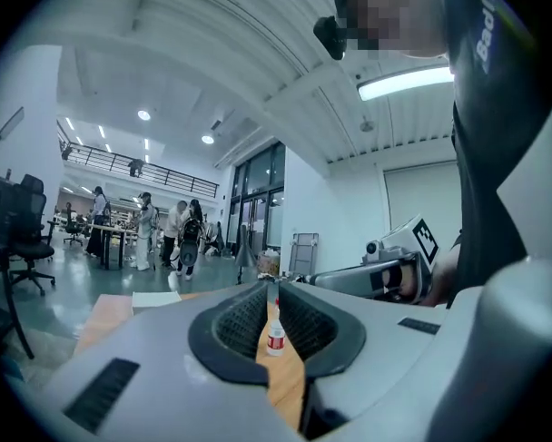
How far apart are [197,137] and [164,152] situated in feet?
4.93

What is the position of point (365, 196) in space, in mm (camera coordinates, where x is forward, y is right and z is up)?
(2402, 1756, 470)

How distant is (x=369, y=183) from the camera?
7.762ft

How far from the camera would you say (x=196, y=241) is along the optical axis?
7.065 feet

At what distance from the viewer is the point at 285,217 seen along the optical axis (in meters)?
3.52

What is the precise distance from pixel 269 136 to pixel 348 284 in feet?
15.83

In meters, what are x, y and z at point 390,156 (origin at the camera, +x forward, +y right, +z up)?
(2.042, 2.220, 1.219)

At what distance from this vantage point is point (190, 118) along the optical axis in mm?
3361

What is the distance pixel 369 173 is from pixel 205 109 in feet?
15.55

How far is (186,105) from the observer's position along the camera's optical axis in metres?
2.85

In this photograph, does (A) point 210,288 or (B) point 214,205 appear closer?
(A) point 210,288

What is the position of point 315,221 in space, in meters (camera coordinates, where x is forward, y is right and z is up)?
(2.988, 0.879, -0.022)

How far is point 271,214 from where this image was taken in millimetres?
4240

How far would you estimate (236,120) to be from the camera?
365.5 cm

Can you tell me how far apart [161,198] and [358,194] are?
6342 mm

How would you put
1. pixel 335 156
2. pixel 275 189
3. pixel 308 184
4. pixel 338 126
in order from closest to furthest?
pixel 338 126
pixel 335 156
pixel 308 184
pixel 275 189

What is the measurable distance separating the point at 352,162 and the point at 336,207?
102.1 cm

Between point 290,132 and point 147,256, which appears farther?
point 147,256

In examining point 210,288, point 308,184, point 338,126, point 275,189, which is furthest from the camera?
point 275,189

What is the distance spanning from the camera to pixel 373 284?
0.400 ft

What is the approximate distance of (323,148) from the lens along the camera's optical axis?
2.36m

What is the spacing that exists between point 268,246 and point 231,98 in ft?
12.06

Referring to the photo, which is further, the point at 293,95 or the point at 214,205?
the point at 214,205
